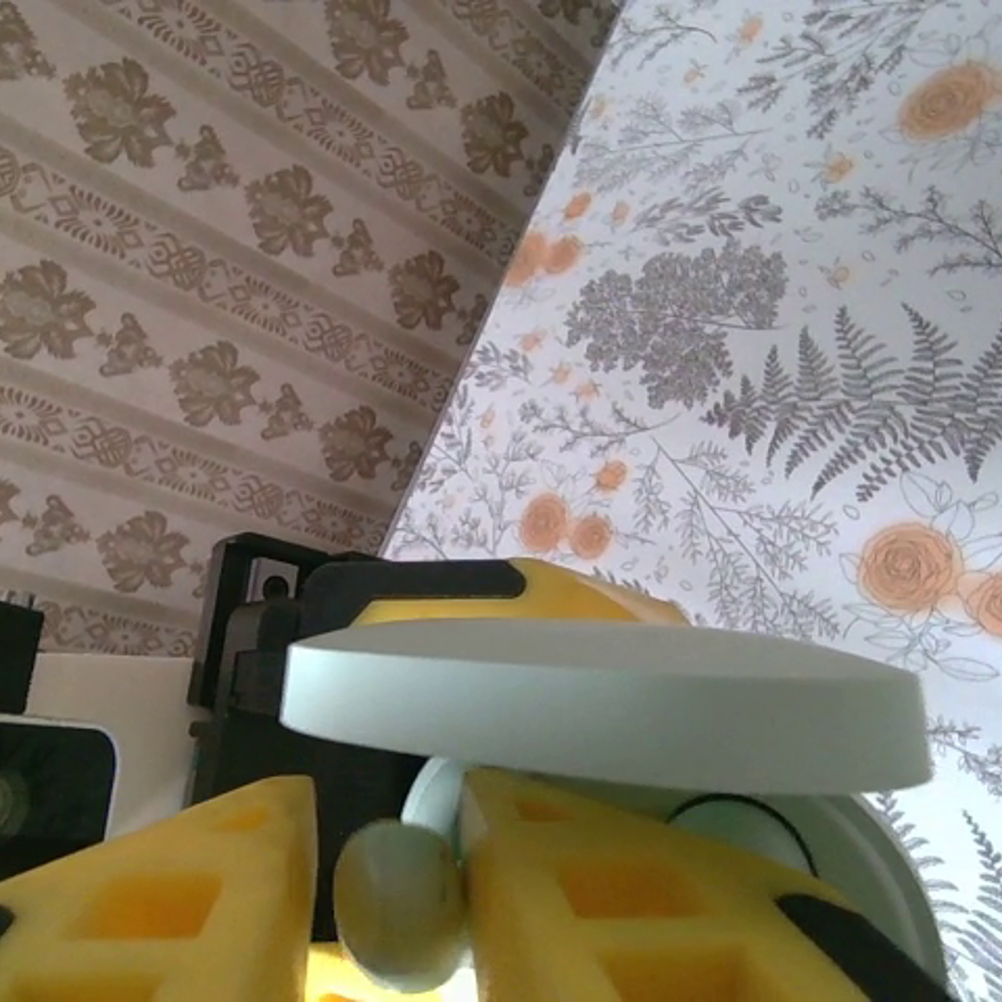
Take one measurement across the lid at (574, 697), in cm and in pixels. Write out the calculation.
Actual size ≈ 5.3 cm
Edge pixels: (287, 671), (925, 729)
Apparent size = √((925 − 287)² + (729 − 671)²) = 641 px
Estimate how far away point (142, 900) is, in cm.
7.2
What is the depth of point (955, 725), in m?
0.33
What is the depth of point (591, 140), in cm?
60.5
